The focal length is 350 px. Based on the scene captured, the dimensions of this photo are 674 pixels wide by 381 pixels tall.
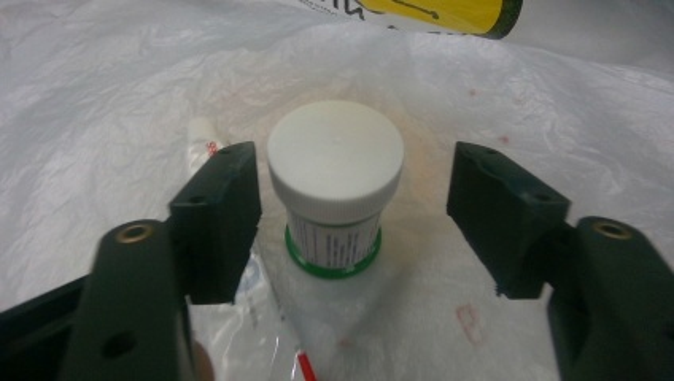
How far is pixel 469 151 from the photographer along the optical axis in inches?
3.83

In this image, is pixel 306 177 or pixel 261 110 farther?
pixel 261 110

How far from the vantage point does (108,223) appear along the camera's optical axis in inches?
5.32

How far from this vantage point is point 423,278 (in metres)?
0.131

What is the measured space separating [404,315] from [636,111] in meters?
0.187

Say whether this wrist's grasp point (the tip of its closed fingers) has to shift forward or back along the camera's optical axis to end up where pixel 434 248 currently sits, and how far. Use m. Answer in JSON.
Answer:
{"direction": "forward", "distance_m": 0.032}

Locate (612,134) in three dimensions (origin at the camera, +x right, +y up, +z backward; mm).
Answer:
(148, 31, -184)

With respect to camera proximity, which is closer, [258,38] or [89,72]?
[89,72]

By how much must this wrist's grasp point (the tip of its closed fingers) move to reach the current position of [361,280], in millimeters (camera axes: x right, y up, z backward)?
(4, -38, -22)

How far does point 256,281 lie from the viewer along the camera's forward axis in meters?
0.116

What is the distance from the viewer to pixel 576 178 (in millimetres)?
165

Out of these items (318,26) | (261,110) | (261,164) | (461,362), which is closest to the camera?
(461,362)

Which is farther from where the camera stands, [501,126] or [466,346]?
[501,126]

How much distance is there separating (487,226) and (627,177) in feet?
0.424

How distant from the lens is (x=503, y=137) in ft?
0.589

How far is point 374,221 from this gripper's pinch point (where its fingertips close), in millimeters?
16

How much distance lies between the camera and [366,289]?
5.03 inches

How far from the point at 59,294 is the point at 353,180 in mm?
66

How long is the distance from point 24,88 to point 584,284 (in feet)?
0.798

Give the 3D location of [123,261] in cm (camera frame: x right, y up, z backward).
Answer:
(-4.0, -1.3, -6.3)

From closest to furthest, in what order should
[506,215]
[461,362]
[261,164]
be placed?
1. [506,215]
2. [461,362]
3. [261,164]

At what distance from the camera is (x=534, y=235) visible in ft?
0.246

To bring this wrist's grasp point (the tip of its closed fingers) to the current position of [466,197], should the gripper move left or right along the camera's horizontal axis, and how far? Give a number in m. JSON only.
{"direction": "right", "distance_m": 0.032}

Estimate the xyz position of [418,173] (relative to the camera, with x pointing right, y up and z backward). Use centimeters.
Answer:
(3.8, 0.8, -16.2)

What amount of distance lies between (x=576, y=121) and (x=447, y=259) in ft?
0.399

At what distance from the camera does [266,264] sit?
0.130 meters

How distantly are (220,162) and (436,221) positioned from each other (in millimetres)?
94
